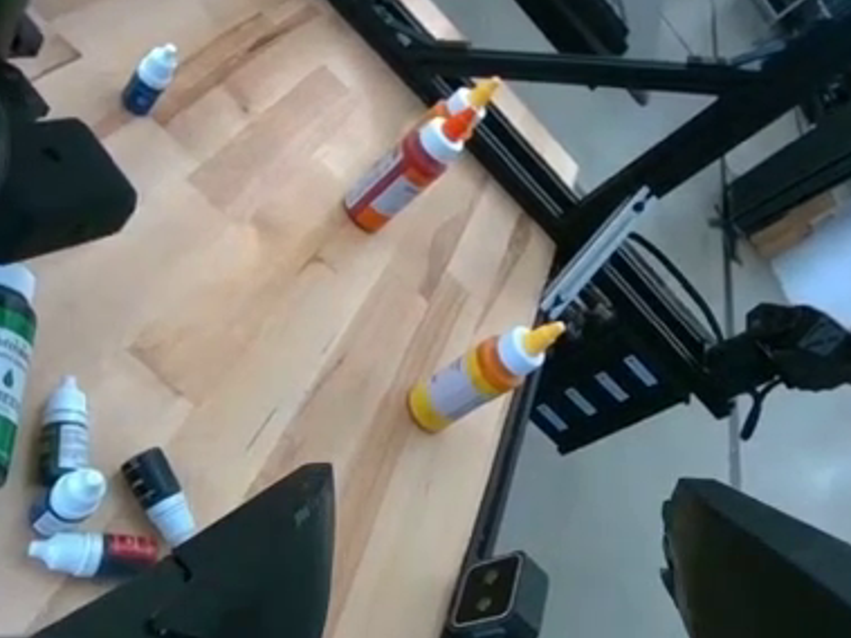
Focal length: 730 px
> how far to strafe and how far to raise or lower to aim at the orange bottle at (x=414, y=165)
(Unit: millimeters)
30 mm to the left, 22 mm up
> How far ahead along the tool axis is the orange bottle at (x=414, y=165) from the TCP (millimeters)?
403 mm
